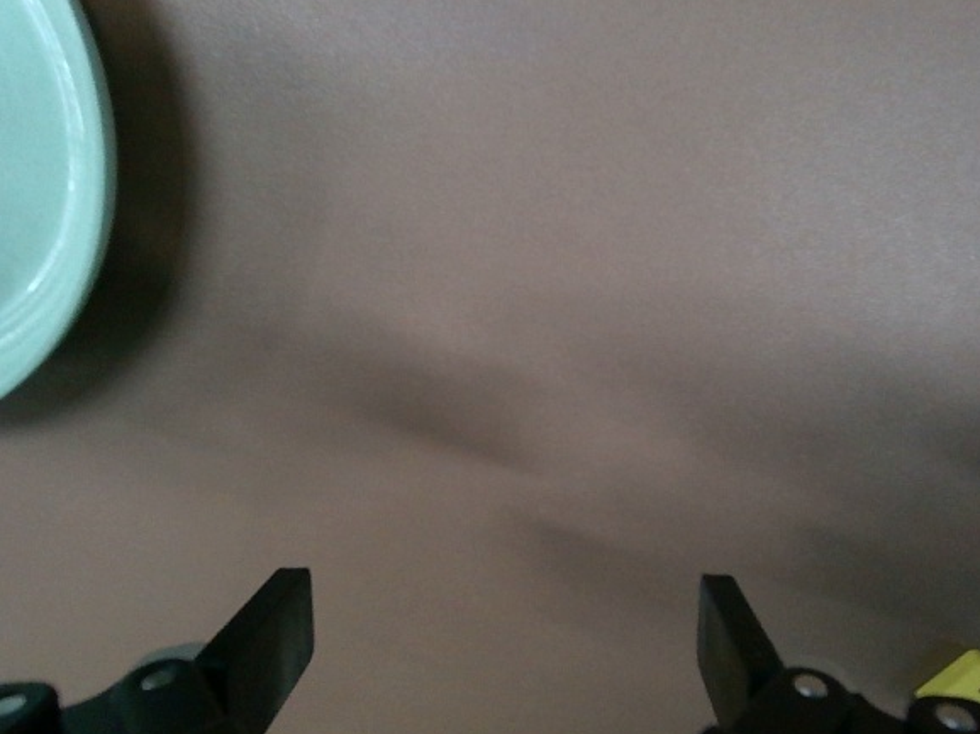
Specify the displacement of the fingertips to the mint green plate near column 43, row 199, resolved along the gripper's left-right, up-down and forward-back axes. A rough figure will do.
15 cm left, 11 cm up, 5 cm forward
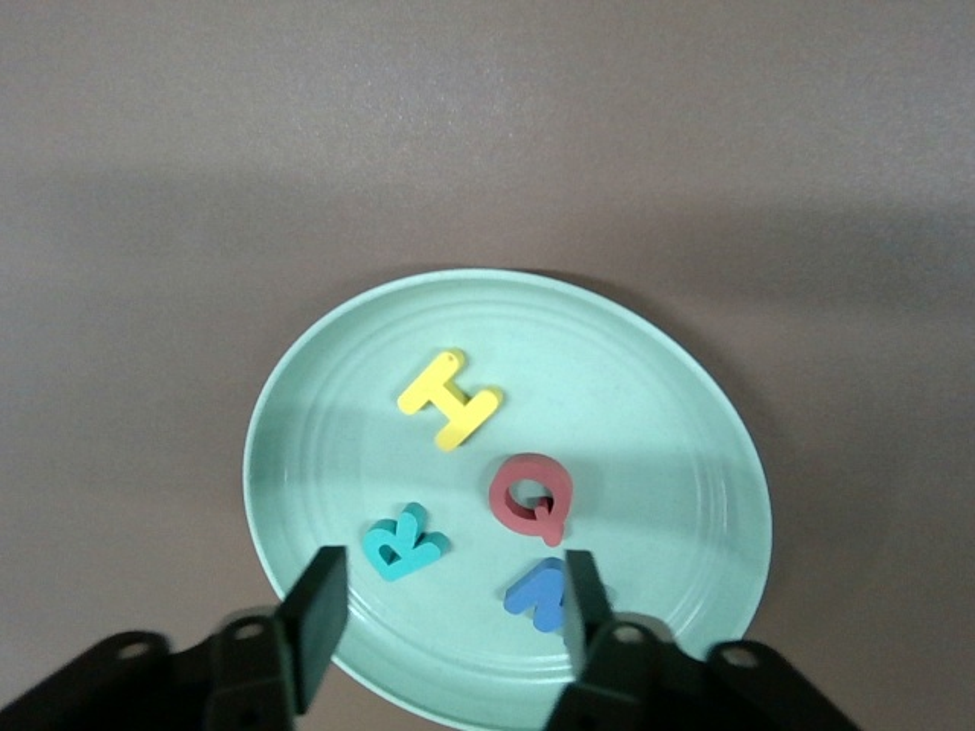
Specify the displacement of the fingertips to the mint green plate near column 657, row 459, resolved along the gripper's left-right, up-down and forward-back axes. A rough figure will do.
7 cm right, 2 cm up, 6 cm forward
